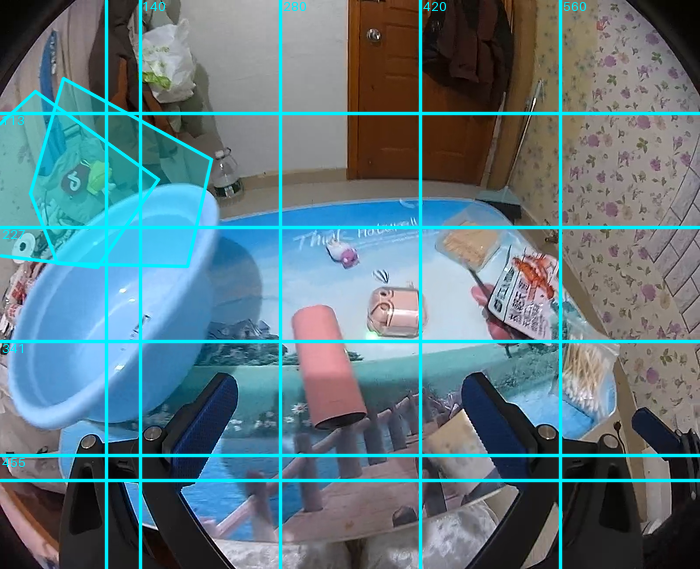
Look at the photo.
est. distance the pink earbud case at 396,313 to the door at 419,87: 1.51 meters
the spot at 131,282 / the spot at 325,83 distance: 1.40 meters
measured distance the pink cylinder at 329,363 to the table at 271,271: 0.14 meters
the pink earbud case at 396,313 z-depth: 0.21 meters
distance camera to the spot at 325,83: 1.09 meters
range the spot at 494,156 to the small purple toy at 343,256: 1.68 meters
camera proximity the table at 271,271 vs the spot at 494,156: The table at 271,271
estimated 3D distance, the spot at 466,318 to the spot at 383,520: 0.19 meters
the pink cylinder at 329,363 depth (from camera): 0.17 meters
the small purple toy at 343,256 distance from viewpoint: 0.27 meters
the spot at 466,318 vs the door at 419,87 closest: The spot at 466,318
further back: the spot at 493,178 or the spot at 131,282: The spot at 493,178
